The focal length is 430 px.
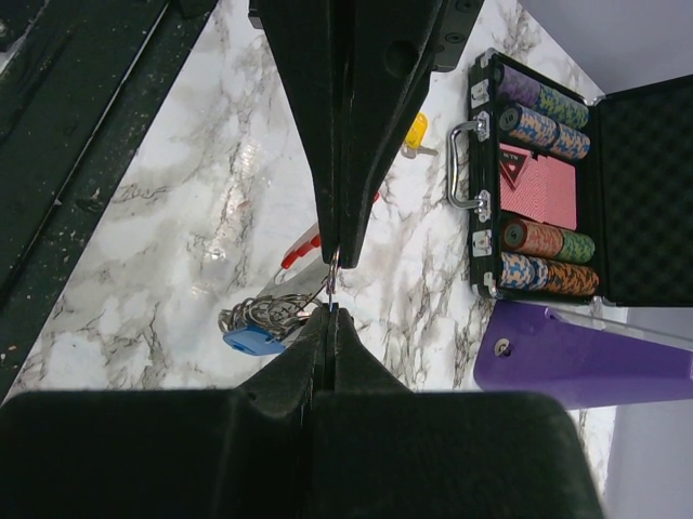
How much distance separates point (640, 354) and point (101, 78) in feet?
1.627

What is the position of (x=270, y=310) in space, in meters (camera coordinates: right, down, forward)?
(-0.034, 0.021, 0.185)

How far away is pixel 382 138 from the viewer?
0.120m

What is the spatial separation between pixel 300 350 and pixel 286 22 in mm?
79

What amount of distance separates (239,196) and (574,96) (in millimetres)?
494

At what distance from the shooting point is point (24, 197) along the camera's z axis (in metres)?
0.287

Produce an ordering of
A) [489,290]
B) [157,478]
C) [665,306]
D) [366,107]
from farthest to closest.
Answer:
[665,306], [489,290], [366,107], [157,478]

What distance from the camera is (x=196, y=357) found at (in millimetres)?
331

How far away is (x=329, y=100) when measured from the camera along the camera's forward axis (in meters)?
0.114

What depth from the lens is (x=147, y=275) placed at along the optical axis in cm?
32.0

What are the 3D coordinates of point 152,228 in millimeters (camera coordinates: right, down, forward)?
(-151, -25, 325)

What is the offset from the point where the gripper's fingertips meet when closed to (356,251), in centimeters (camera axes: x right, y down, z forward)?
(0.9, -2.3, 0.4)

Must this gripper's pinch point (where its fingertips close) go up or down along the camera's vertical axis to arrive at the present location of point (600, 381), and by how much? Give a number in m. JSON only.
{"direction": "down", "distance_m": 0.089}

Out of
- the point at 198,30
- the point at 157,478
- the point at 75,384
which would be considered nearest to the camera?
the point at 157,478

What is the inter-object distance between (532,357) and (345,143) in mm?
390

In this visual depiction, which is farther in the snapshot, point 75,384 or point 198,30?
point 198,30

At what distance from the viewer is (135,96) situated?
332 millimetres

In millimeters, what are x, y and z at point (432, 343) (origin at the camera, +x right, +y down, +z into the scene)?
(89, 87, 456)

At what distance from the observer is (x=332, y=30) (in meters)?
0.101

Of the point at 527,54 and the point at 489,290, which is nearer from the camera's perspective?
the point at 489,290

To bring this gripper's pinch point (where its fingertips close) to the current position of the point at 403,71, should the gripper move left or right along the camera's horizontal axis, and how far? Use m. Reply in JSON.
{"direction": "right", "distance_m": 0.020}

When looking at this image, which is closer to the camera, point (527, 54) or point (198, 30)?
point (198, 30)

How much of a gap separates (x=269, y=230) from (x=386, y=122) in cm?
27.0

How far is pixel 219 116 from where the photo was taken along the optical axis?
1.185 feet

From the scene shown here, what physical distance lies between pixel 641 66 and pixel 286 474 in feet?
2.810

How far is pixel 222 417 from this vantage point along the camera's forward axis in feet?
0.117

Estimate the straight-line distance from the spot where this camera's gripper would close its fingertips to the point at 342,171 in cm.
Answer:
5.1
